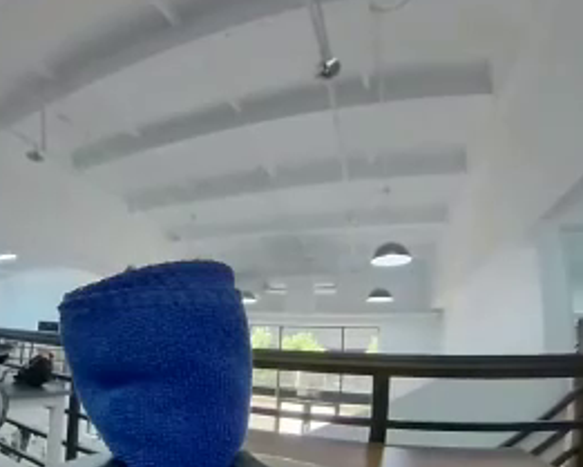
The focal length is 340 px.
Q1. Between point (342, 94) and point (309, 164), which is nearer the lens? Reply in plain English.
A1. Point (342, 94) is in front.

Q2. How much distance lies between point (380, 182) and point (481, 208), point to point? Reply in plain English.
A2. Around 1.42 meters.

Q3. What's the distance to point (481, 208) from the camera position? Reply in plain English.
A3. 4.56 meters or so.

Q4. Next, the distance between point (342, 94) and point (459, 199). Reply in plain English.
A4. Straight line: 2.68 meters.

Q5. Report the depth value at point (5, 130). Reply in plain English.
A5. About 3.20 meters from the camera.

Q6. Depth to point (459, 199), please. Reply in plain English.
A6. 5.39 meters from the camera.

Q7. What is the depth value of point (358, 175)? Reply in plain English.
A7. Somewhere near 5.21 meters.

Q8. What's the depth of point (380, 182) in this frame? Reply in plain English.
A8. It's 5.21 meters away.

